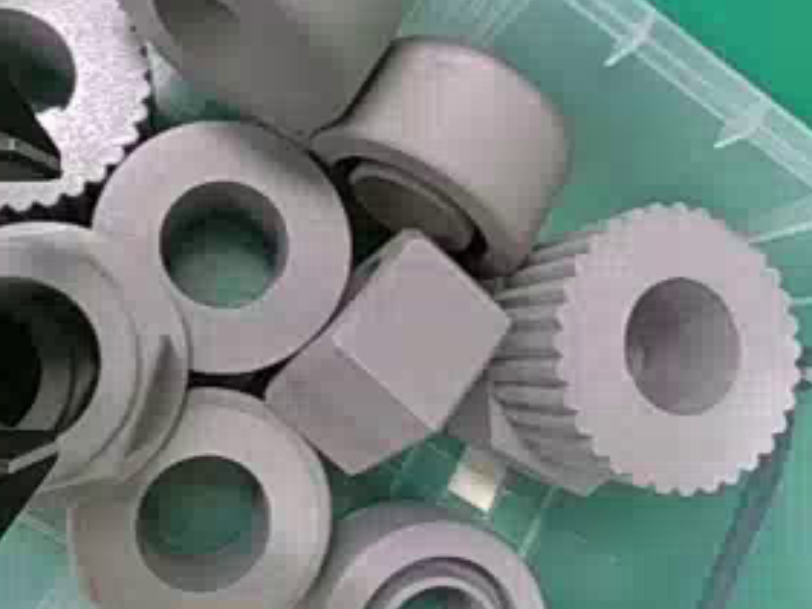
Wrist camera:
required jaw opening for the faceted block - 0.052 m
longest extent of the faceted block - 0.085 m
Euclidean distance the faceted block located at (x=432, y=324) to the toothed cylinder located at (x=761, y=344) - 0.127 m
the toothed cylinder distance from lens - 0.231 m
